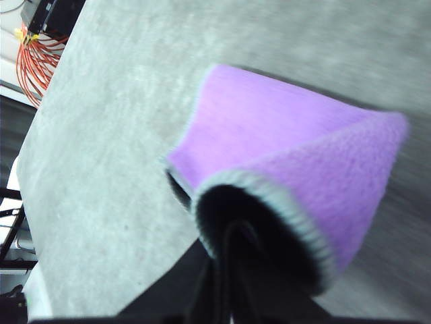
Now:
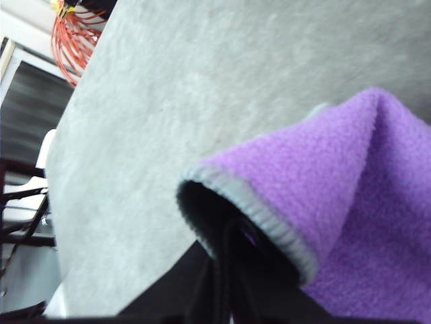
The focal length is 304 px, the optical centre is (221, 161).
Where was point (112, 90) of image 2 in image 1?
[75, 92]
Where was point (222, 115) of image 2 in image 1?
[160, 91]
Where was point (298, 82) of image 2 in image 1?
[208, 57]
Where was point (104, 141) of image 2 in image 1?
[70, 135]
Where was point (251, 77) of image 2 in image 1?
[179, 60]
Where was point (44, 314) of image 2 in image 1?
[22, 292]
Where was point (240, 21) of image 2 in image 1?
[170, 22]
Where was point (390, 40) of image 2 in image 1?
[257, 19]
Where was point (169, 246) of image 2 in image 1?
[125, 196]
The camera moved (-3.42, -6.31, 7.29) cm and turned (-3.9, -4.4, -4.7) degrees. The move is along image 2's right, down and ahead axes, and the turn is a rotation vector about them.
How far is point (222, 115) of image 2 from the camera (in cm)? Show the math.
Match in image 1: (160, 91)
Lens distortion: small
Without the rotation = (160, 91) rotated by (3.9, 4.4, 4.7) degrees = (190, 66)
Parallax in y = 66 - 115 = -49 px
Pixels from centre = 66 - 161 = -95 px
Depth = (focal length · move down - pixels from centre · move ahead) / parallax = (304 · (-6.31) - (-95) · 7.29) / (-49) = (-1918.24 - (-692.55)) / (-49) = -1225.69 / (-49) = 25.0 cm
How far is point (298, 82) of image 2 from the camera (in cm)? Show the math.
Match in image 1: (208, 57)
Lens distortion: small
Without the rotation = (208, 57) rotated by (3.9, 4.4, 4.7) degrees = (241, 33)
Parallax in x = 241 - 298 = -57 px
Pixels from centre = 241 - 221 = 20 px
Depth = (focal length · move right - pixels from centre · move ahead) / parallax = (304 · (-3.42) - 20 · 7.29) / (-57) = (-1039.68 - 145.8) / (-57) = -1185.48 / (-57) = 20.8 cm
